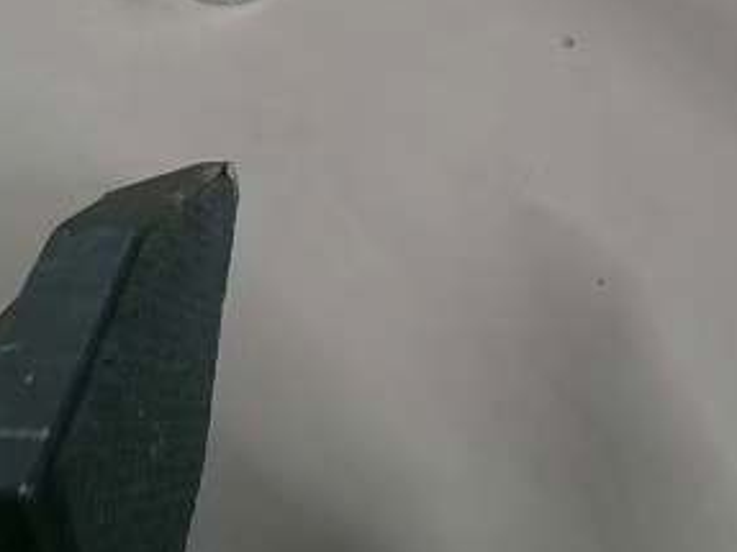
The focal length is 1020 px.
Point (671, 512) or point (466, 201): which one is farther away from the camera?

point (466, 201)

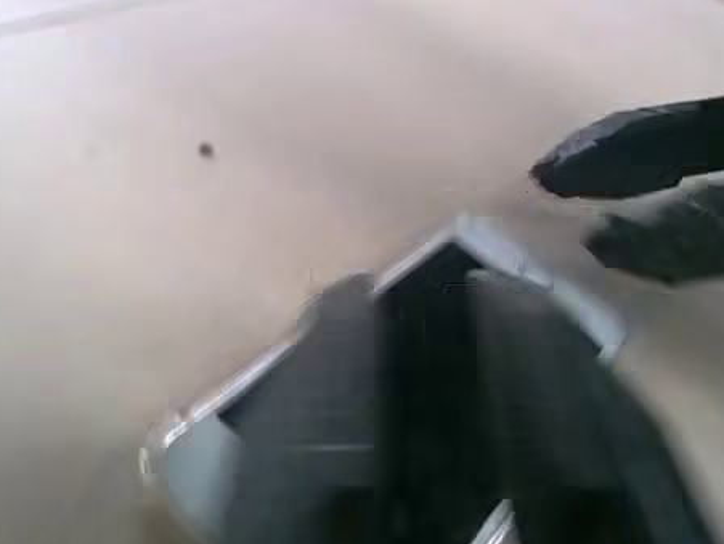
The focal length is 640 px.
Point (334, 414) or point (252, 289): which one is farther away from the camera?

point (252, 289)

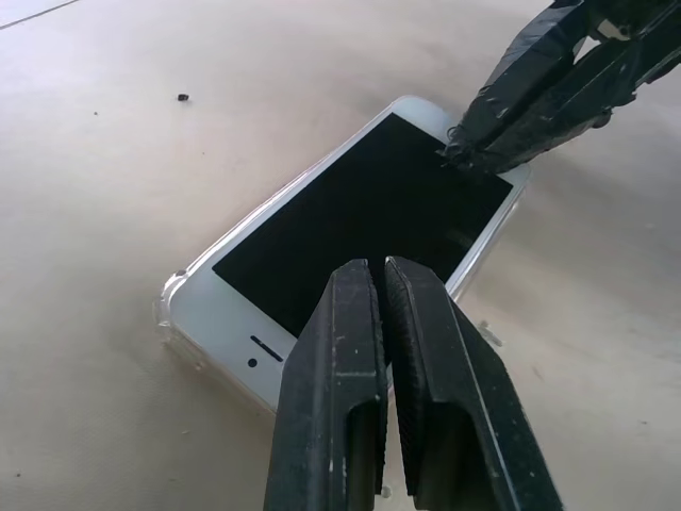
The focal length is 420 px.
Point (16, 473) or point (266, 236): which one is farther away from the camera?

point (266, 236)

